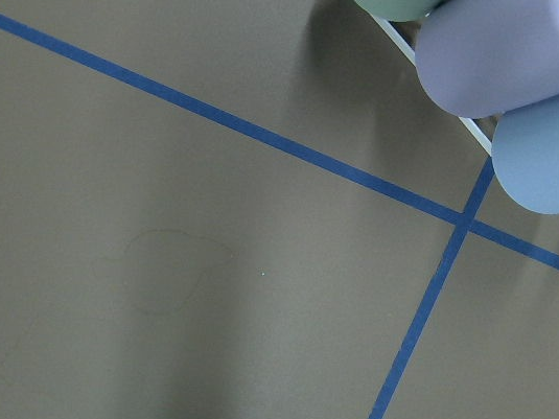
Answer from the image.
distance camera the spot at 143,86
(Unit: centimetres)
36.4
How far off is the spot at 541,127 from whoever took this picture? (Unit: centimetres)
26.6
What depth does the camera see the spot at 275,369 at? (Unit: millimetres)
379
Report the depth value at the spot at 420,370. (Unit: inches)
14.9
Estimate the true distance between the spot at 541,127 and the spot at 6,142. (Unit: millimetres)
368
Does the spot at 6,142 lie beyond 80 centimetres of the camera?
No.
